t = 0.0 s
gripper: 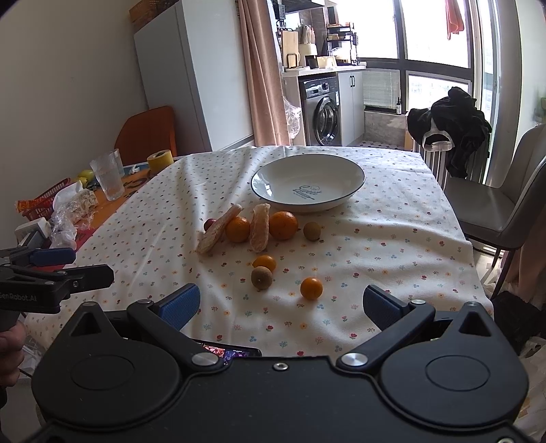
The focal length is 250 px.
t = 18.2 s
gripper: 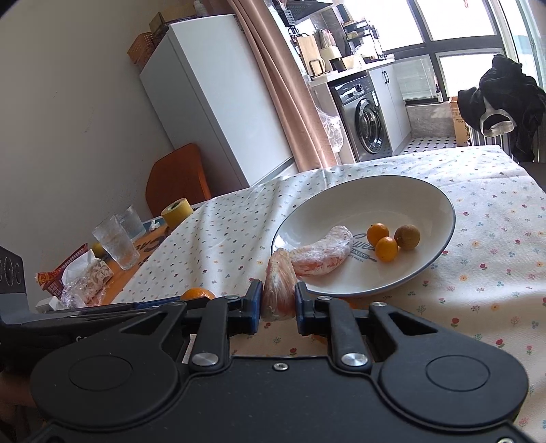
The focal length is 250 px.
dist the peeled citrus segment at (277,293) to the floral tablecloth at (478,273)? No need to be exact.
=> Around 19 centimeters
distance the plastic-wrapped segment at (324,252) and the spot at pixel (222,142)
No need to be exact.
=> Around 93 centimeters
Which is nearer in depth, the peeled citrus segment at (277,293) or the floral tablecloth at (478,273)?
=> The peeled citrus segment
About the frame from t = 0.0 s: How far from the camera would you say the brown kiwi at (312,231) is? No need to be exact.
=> Around 35 centimeters
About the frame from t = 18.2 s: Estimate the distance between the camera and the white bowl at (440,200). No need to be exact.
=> Around 23 centimeters
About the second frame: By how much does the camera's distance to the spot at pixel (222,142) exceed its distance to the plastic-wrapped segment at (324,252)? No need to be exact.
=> Around 79 centimeters
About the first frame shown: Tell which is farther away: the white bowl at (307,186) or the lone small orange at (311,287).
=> The white bowl
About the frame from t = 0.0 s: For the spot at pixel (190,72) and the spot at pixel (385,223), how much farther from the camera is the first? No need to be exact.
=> Around 63 centimeters
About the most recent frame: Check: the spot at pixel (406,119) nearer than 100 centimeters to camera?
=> No
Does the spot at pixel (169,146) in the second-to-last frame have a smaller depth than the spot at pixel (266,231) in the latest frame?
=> No
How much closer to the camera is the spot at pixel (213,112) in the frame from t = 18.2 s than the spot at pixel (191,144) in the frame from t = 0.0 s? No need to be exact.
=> 28 centimeters
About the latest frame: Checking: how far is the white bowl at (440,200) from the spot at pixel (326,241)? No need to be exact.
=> Around 14 centimeters
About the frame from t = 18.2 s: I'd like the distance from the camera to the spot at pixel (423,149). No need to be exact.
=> Around 207 centimeters
